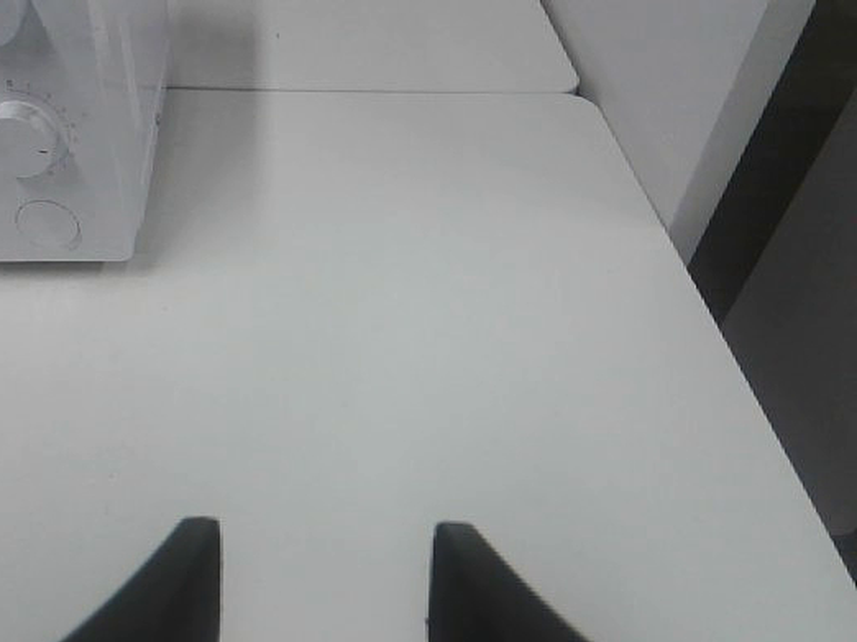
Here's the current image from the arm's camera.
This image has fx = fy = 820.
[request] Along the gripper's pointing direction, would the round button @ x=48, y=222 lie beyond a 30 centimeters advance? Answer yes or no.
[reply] yes
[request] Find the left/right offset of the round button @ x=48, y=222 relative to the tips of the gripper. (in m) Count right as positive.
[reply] -0.161
